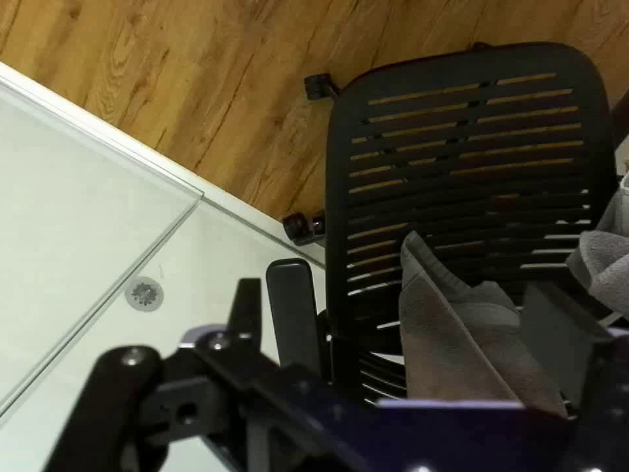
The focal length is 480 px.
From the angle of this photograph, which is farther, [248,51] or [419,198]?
[248,51]

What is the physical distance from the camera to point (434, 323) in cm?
77.1

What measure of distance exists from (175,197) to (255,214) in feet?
0.73

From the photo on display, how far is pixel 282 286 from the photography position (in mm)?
579

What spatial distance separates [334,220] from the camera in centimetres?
80.2

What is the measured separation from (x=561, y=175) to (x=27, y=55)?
1.28m

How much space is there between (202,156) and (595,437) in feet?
4.34

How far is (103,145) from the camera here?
1.27m

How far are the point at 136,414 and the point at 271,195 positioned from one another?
4.227 ft

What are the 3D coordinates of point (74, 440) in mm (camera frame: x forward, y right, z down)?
(82, -41, 35)

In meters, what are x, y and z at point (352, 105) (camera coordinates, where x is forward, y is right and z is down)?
(0.735, 0.057, -0.200)

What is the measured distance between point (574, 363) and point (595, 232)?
65.7 centimetres

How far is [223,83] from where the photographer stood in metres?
1.25

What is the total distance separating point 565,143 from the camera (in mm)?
750

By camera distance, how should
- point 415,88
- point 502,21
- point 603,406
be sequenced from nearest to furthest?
point 603,406
point 415,88
point 502,21

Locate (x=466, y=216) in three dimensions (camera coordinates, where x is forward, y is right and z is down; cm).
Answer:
(80.6, 25.3, -3.3)

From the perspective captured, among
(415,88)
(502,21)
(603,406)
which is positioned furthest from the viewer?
(502,21)

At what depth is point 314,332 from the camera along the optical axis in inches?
23.67

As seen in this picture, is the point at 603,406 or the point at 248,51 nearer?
the point at 603,406

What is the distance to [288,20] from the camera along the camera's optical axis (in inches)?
46.48

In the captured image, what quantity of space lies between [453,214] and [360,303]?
222 millimetres

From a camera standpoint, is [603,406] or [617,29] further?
[617,29]

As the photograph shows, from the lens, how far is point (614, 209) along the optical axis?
69.8 centimetres
